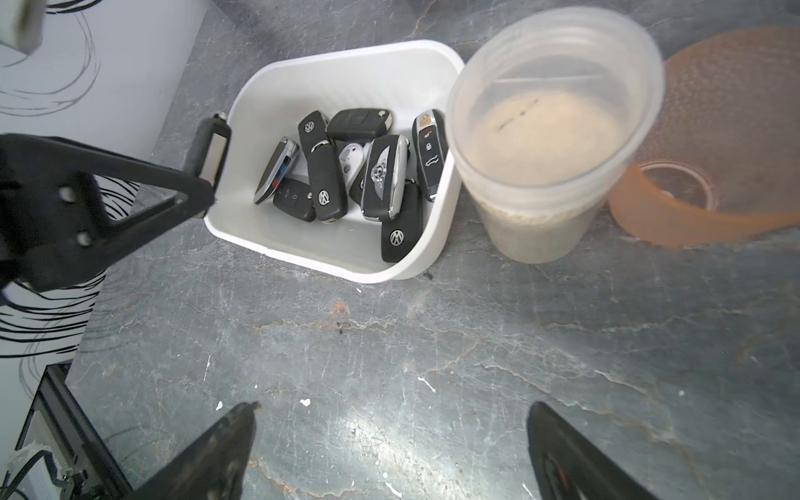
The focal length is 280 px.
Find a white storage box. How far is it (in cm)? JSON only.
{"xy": [398, 77], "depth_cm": 23.2}
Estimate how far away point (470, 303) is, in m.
0.206
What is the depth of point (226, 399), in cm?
29.5
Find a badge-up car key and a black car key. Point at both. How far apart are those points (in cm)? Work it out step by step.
Badge-up car key: pixel (384, 171), depth ≈ 22.6 cm
Black car key: pixel (401, 231), depth ≈ 22.3 cm
Gap in the image plane ≈ 4.8 cm
Depth gap = 22.6 − 22.3 = 0.3 cm
Straight-line distance = √(gap in the image plane² + depth gap²) = √(4.8² + 0.3²) = 4.8 cm
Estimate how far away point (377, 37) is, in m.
0.308
